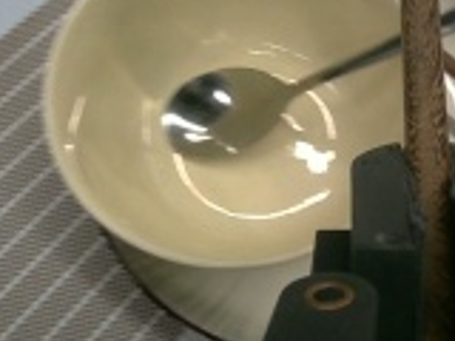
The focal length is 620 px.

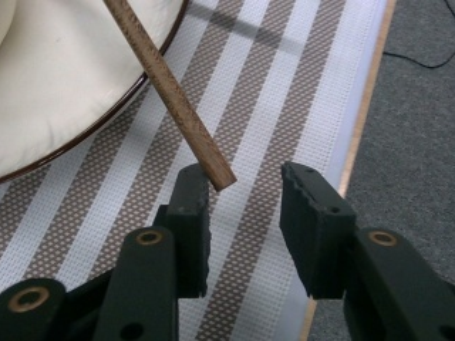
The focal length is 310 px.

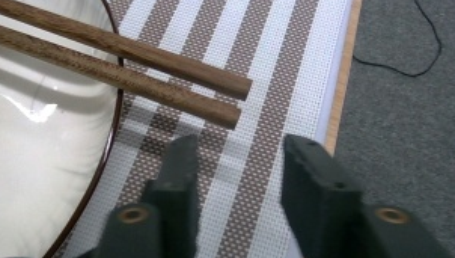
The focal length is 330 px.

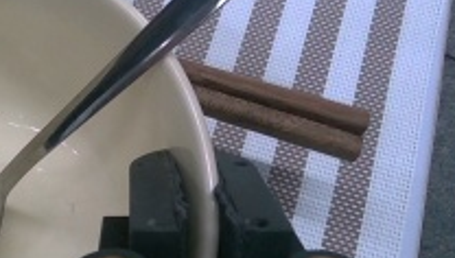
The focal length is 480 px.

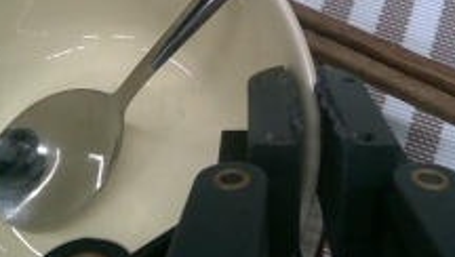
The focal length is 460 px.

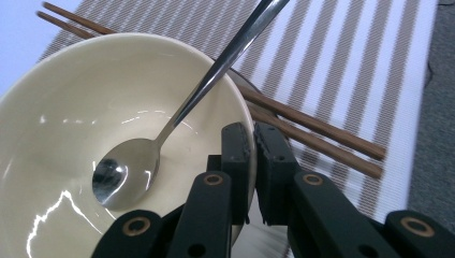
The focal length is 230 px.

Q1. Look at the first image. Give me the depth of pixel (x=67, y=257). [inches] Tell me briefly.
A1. Approximately 10.4 inches.

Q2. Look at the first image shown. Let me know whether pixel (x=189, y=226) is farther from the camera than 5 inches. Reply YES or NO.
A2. YES

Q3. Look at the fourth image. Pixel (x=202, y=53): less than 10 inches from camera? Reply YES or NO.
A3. YES

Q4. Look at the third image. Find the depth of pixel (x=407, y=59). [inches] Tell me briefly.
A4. It's roughly 37.5 inches from the lens.

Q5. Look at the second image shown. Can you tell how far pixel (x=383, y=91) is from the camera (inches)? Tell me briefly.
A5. Maybe 33.9 inches.

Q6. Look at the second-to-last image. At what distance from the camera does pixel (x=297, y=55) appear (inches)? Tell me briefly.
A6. Depth: 4.0 inches.

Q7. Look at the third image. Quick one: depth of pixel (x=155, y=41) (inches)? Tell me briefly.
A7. I'd estimate 6.3 inches.

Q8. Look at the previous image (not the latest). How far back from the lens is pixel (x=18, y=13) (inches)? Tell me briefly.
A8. About 6.0 inches.

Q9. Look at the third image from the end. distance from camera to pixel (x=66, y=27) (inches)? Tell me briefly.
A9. 4.1 inches from the camera.

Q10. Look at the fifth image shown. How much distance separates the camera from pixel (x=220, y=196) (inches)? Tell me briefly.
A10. The camera is 2.8 inches from pixel (x=220, y=196).

